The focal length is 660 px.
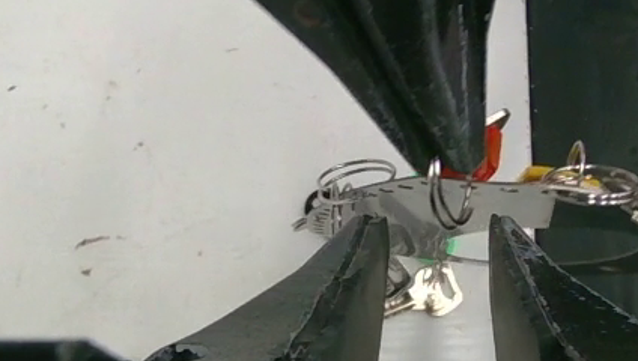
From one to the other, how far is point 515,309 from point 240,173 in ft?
0.933

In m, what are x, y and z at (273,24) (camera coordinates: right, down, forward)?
(-0.025, -0.090, 0.383)

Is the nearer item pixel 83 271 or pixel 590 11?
pixel 590 11

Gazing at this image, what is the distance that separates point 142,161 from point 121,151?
14mm

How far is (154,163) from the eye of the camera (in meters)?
0.376

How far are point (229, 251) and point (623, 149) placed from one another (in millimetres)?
213

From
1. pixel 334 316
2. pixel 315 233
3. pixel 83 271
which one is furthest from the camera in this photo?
pixel 83 271

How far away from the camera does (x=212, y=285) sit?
351 millimetres

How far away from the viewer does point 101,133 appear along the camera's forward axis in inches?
15.23

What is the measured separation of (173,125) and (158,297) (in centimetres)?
9.3

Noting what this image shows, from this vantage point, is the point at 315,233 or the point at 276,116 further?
the point at 276,116

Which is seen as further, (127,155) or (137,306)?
(127,155)

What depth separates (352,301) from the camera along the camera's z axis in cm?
9.6

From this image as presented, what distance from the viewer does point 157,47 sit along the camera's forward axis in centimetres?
39.4

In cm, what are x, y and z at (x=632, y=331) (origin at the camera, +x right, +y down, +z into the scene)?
(3.9, 1.9, 7.7)

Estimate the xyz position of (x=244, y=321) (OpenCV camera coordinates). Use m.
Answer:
(-0.009, 0.019, 0.091)

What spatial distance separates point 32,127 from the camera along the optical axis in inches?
15.62

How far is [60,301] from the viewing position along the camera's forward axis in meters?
0.366

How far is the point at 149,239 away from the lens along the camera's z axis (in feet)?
1.196

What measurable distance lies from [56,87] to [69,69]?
0.49 inches

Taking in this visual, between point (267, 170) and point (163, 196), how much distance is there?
0.186 ft

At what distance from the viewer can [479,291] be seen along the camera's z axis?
12.64 inches

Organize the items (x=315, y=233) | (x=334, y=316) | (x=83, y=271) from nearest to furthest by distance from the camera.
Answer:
1. (x=334, y=316)
2. (x=315, y=233)
3. (x=83, y=271)
